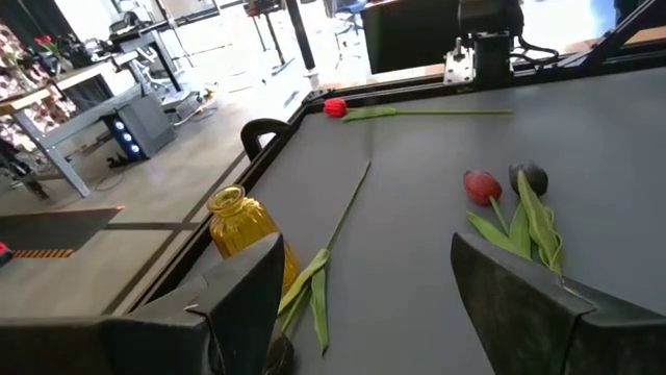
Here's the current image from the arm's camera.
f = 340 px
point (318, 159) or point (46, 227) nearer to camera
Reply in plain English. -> Point (318, 159) is closer.
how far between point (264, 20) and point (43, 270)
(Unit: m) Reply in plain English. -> Straight line: 3.48 m.
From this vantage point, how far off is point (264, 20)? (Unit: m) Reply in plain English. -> That's 4.17 m.
